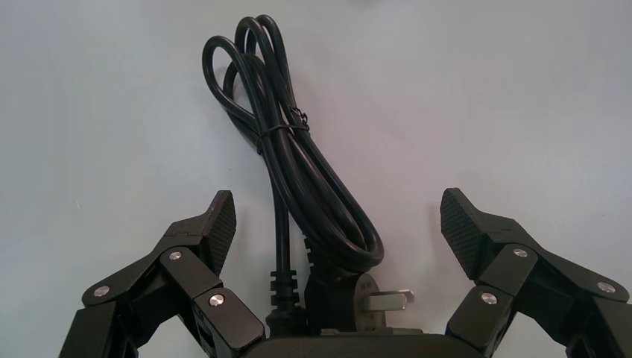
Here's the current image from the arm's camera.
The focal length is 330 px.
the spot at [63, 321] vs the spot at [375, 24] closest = spot at [63, 321]
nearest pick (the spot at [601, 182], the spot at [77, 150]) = spot at [601, 182]
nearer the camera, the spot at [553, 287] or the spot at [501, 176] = spot at [553, 287]
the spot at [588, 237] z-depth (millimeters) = 150
